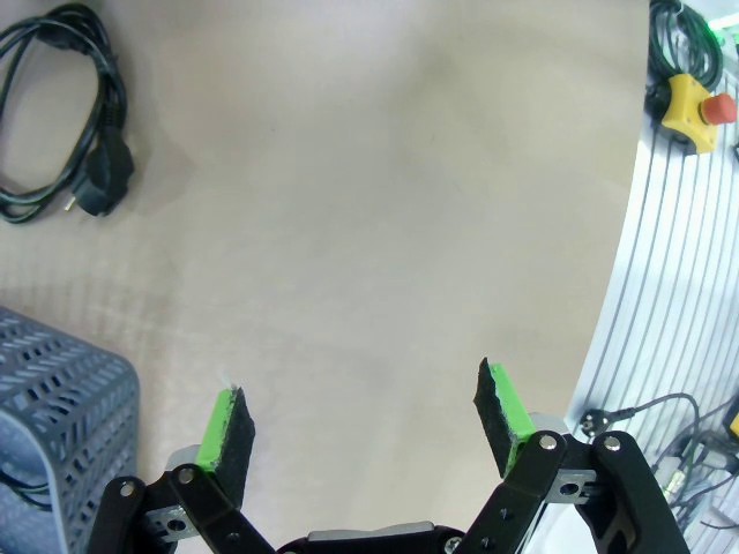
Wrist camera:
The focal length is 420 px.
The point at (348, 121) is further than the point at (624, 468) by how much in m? 0.166 m.
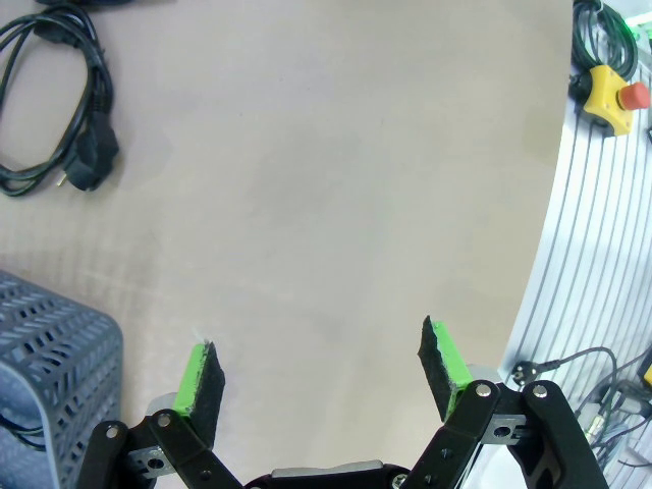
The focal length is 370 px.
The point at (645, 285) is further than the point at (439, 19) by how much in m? 0.215 m.
